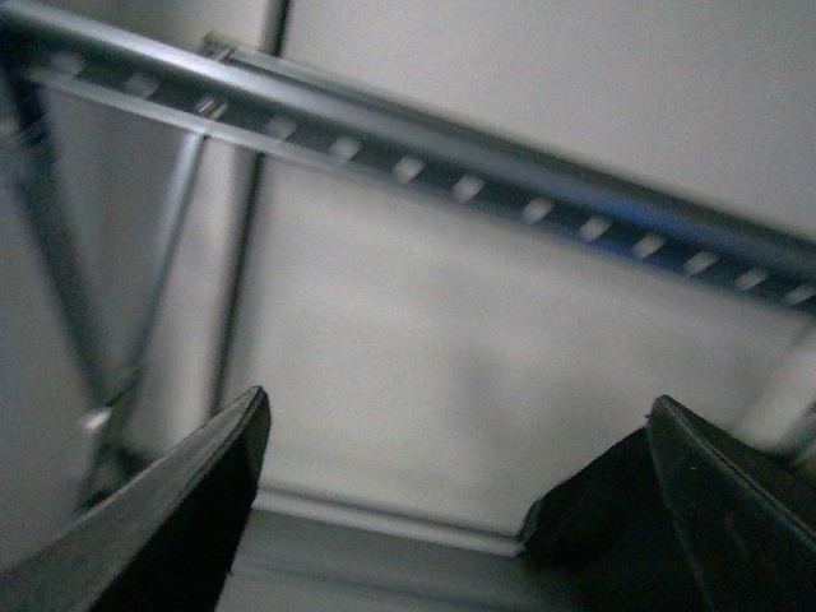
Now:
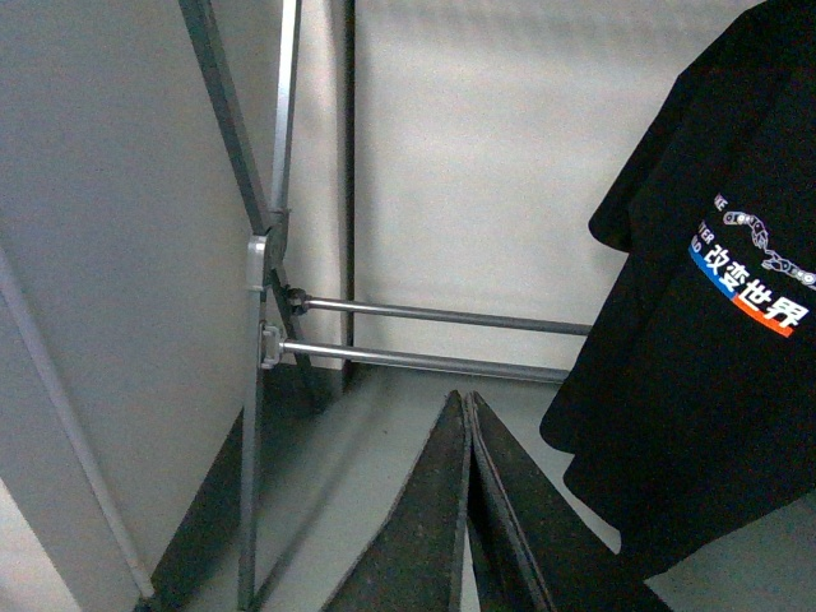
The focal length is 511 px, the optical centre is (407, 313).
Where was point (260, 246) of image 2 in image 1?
[94, 424]
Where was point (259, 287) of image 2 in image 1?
[84, 475]
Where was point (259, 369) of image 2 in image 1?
hidden
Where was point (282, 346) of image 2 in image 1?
hidden
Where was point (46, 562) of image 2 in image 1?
out of view
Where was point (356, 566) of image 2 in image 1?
on the gripper
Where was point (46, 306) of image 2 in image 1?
out of view
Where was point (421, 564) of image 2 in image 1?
on the gripper
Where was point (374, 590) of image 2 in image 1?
on the gripper
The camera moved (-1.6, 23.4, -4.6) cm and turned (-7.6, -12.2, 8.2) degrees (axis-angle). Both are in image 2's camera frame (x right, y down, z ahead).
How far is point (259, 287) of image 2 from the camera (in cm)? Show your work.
In image 1: (84, 475)
Lens distortion: small
Corrected for the turn = (84, 475) rotated by (7.6, 12.2, -8.2) degrees = (245, 423)
Shift in y = 423 - 287 = 136 px
Pixels from centre = 423 - 313 = 110 px
Depth = (focal length × move down - pixels from centre × move ahead) / shift = (511 × 23.4 - 110 × (-4.6)) / 136 = (11957.4 - (-506)) / 136 = 12463.4 / 136 = 91.6 cm
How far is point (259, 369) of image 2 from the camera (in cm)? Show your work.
In image 1: hidden, so can't triangulate
Depth by eye ≈ 99.2 cm
